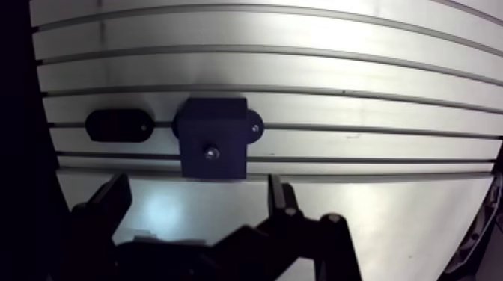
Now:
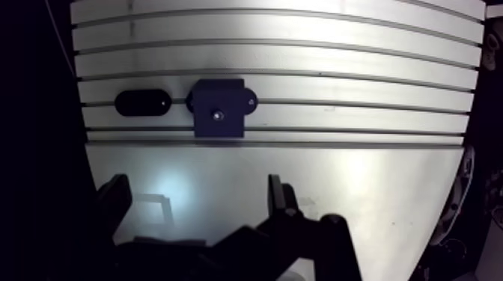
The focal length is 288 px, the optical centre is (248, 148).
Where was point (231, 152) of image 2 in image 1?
[229, 187]
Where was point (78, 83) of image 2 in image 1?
[44, 99]
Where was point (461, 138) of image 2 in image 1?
[491, 165]
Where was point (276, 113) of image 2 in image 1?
[286, 141]
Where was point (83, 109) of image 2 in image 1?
[51, 130]
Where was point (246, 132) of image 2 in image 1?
[249, 164]
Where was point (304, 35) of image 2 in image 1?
[326, 43]
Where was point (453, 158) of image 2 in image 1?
[481, 186]
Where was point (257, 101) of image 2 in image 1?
[263, 126]
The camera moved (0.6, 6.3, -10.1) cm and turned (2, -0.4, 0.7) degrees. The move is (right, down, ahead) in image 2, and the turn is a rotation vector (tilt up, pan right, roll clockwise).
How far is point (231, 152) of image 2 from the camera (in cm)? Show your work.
Match in image 1: (229, 187)
Lens distortion: small
With the camera's turn undone = (229, 187) rotated by (-2, 0.4, -0.7) degrees = (231, 197)
Parallax in y = 197 - 152 = 45 px
Pixels from centre = 197 - 148 = 49 px
Depth = (focal length · move down - pixels from centre · move ahead) / parallax = (288 · 6.3 - 49 · (-10.1)) / 45 = (1814.4 - (-494.9)) / 45 = 2309.3 / 45 = 51.3 cm
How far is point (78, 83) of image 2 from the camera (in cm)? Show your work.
Match in image 1: (44, 99)
Lens distortion: too large to triangulate
Estimated depth ≈ 45.5 cm
